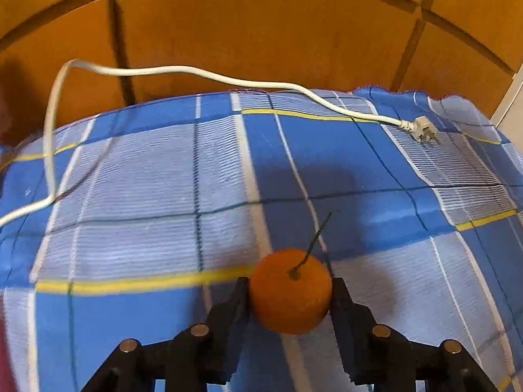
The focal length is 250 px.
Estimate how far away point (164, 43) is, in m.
0.192
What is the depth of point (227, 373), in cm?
6.5
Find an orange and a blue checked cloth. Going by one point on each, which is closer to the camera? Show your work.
Orange: at (287, 302), depth ≈ 9.5 cm
Blue checked cloth: at (446, 235), depth ≈ 18.1 cm
Depths: 9.5 < 18.1
Closer: orange
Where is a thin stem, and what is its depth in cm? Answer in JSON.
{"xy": [323, 224], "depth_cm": 15.8}
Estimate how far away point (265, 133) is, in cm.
20.7
